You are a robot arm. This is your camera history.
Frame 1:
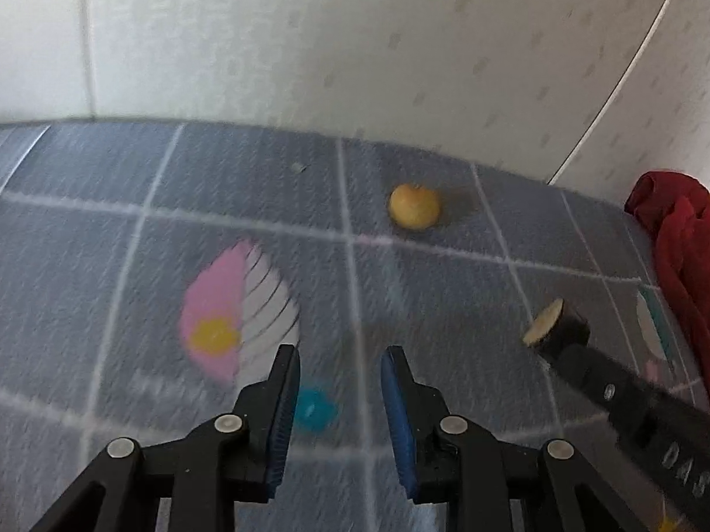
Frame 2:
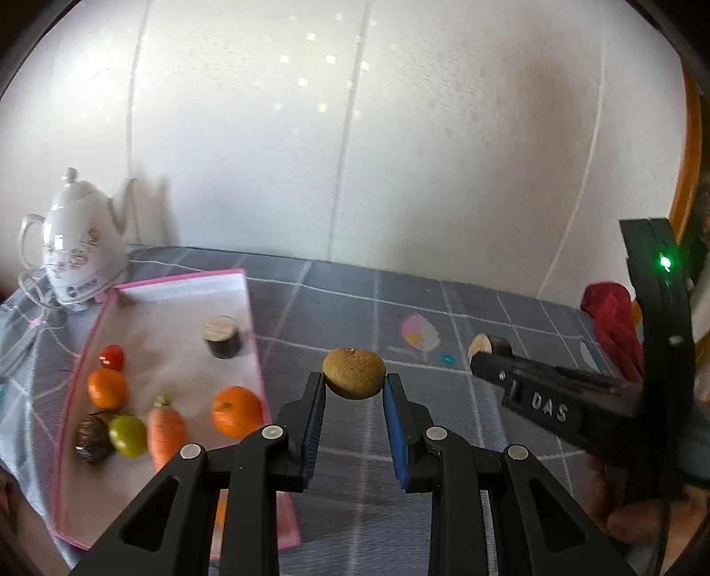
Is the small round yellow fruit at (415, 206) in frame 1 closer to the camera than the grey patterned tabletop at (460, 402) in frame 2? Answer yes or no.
Yes
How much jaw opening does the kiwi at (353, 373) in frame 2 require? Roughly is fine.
29 mm
